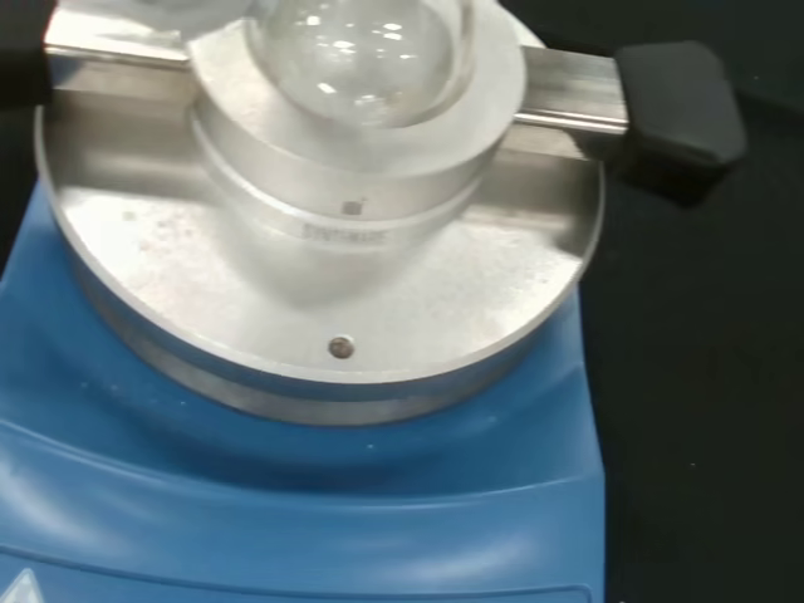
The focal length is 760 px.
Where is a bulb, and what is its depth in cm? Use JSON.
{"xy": [364, 63], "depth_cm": 16.8}
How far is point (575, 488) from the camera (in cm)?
19.5
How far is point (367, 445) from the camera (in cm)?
19.0
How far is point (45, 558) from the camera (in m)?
0.16
